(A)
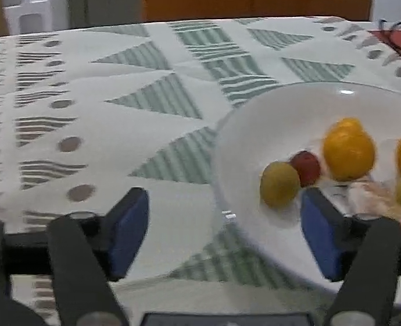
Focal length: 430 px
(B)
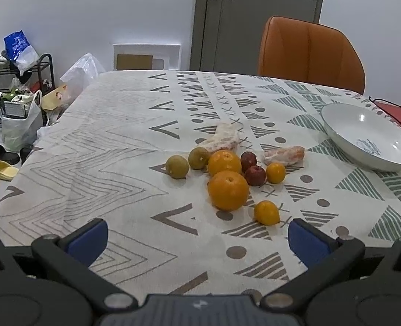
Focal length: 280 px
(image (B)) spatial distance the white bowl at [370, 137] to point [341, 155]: 12.1 centimeters.
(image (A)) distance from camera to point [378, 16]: 115.5 centimeters.
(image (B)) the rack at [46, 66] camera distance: 156.7 centimeters.
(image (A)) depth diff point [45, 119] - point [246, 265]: 8.2 centimeters.
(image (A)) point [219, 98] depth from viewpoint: 36.5 centimeters.
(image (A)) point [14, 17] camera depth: 148.8 centimeters.
